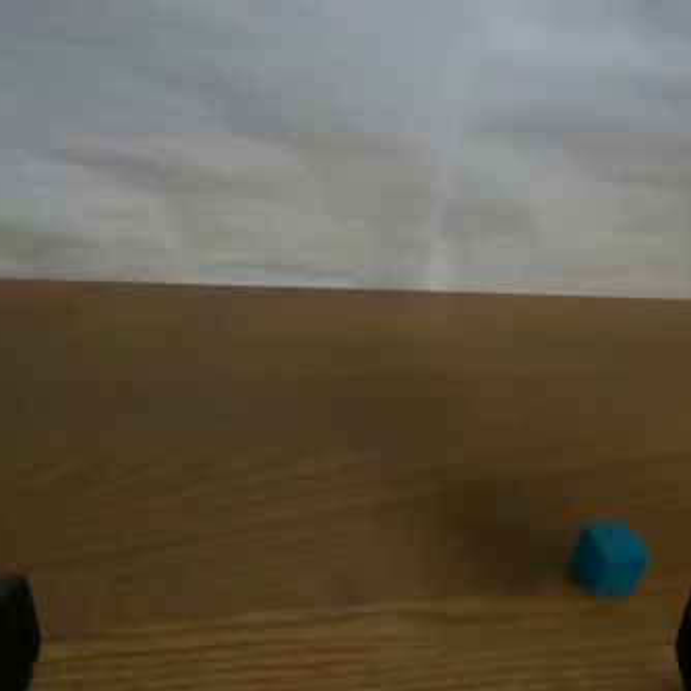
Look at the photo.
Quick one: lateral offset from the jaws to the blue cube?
right 12.6 cm

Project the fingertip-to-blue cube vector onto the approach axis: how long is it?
19.8 cm

